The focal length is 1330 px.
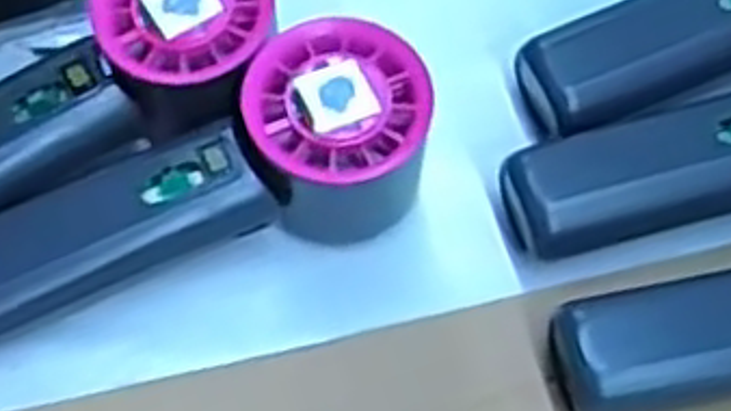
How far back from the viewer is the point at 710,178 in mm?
427

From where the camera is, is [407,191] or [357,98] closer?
[357,98]

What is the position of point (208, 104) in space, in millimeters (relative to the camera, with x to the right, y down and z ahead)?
(-49, -31, 412)

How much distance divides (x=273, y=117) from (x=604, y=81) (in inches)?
4.47

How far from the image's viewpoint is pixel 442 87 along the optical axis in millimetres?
469

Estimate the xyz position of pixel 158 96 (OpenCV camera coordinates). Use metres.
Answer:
(-0.064, -0.034, 0.412)

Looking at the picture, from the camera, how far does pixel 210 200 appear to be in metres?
0.401

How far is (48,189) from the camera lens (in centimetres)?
40.5

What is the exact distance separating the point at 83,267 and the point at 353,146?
8.9 cm

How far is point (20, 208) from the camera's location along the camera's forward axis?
40.1 cm

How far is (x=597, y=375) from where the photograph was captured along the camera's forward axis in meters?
0.394

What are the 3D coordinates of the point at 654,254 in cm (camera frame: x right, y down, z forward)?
(9.3, 1.6, 43.9)

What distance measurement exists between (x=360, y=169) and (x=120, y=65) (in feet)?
0.266

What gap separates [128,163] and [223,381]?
7.3 cm

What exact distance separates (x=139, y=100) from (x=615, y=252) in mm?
160

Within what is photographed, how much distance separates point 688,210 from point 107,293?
186 millimetres

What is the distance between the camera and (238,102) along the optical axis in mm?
406

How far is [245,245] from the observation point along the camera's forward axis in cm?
42.7

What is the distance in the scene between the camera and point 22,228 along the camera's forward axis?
397 millimetres
